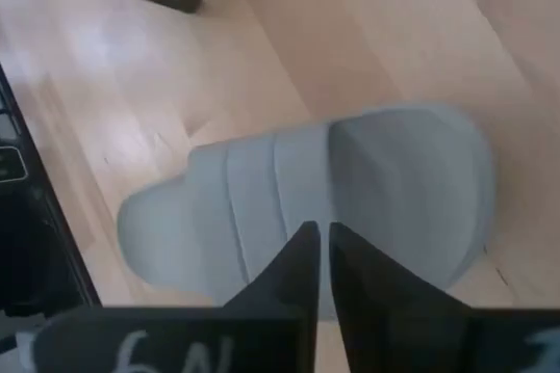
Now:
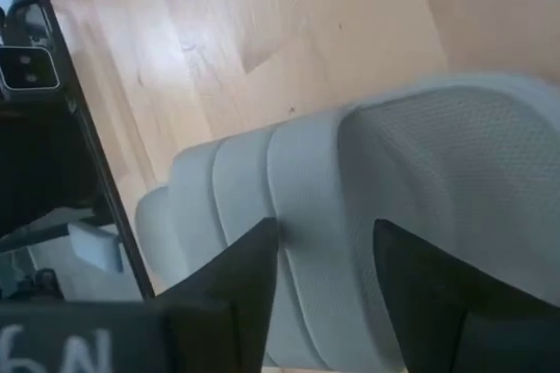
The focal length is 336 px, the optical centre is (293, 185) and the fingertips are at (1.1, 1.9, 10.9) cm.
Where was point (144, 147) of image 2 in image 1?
[110, 214]
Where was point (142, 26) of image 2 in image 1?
[108, 121]
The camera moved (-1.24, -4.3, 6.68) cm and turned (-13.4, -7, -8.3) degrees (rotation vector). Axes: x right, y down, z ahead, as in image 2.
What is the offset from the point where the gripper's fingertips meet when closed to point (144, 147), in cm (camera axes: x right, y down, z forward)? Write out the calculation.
Match in image 1: (110, 214)
Lens distortion: small
With the camera's turn undone = (110, 214) rotated by (13.4, 7, 8.3) degrees = (161, 113)
Shift in y = 113 - 147 = -34 px
Pixels from centre = 113 - 185 = -72 px
Depth = (focal length × move down - pixels from centre × move ahead) / shift = (336 × (-4.3) - (-72) × 6.68) / (-34) = (-1444.8 - (-480.96)) / (-34) = -963.84 / (-34) = 28.3 cm
Right of the camera = (x - centre x) × depth / focal length = (144 - 293) × 28.3 / 336 = -12.5 cm
Down from the camera = (y - centre y) × depth / focal length = (147 - 185) × 28.3 / 336 = -3.2 cm
Offset = (right, down, depth) - fingertips = (-12.5, -3.2, 28.3) - (1.1, 1.9, 10.9) = (-13.6, -5.1, 17.4) cm
Between the fingers? no
